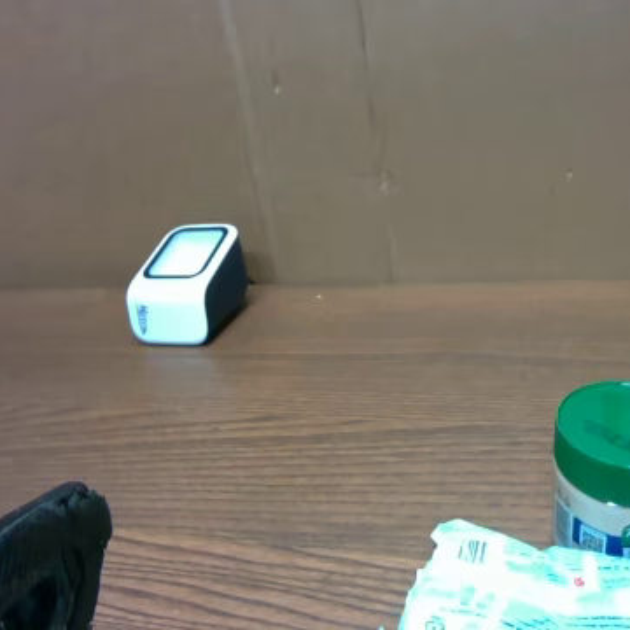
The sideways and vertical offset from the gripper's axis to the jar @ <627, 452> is 3.9 inches to the right and 3.4 inches down.
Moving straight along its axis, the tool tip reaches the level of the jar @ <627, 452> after 5.0 inches.
